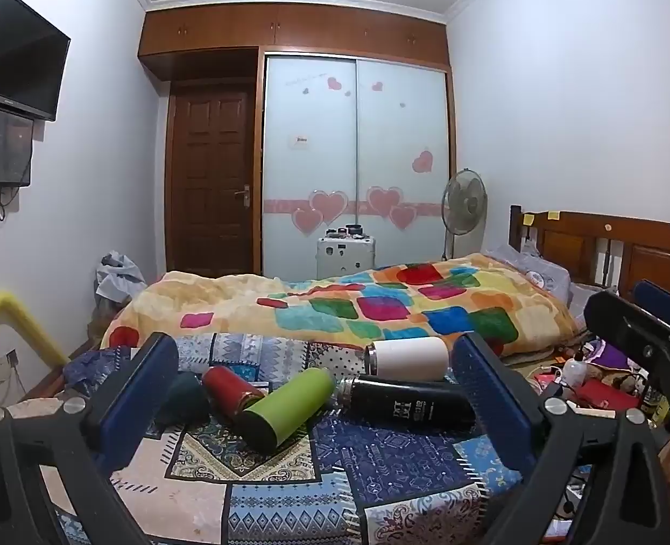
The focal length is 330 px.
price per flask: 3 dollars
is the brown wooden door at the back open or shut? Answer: shut
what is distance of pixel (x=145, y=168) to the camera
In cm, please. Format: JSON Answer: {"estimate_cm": 237.6}
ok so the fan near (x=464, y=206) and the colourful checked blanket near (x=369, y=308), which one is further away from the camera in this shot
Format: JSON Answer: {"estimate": "fan"}
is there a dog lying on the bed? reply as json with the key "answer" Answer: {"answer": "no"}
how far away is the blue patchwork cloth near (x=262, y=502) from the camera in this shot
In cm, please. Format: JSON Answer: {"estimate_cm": 29.1}
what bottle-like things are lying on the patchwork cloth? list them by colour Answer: red, green, white, black and a dark teal one
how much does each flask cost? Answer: 3 dollars
